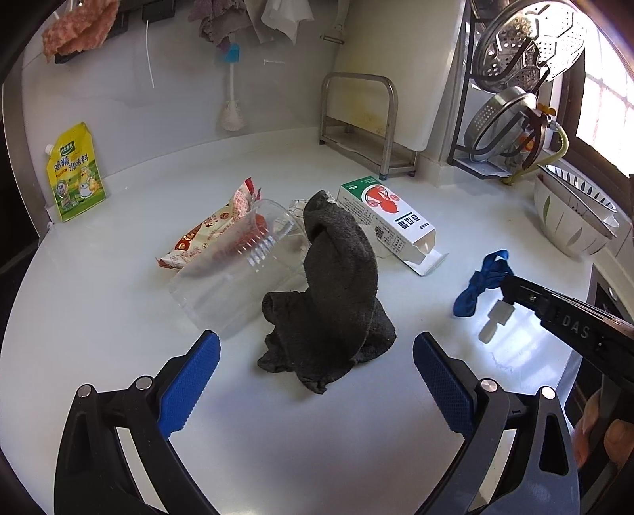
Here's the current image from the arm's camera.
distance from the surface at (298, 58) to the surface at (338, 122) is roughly 17.8 centimeters
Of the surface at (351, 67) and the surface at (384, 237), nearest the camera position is the surface at (384, 237).
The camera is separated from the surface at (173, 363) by 7.6 centimeters.
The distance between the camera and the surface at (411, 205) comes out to 31.8 centimeters.
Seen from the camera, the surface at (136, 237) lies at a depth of 24.9 centimeters.
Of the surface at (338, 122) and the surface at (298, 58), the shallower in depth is the surface at (298, 58).
